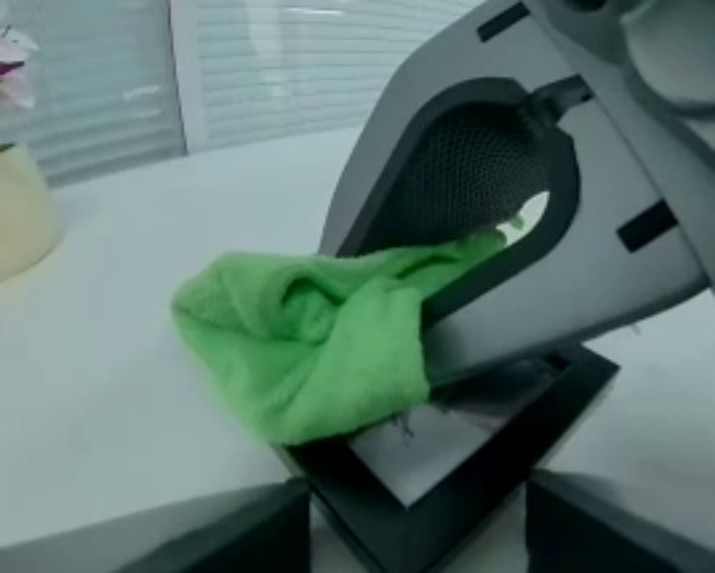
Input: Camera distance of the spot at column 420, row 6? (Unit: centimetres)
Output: roughly 62.8 centimetres
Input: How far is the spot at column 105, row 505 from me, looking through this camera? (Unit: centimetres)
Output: roughly 10.6 centimetres
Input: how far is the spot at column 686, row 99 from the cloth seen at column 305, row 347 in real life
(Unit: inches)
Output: roughly 4.7 inches
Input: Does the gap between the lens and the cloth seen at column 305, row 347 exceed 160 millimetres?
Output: no
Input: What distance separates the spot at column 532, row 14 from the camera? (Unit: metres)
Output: roughly 0.100 metres
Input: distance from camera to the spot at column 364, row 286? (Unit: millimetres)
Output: roughly 124 millimetres
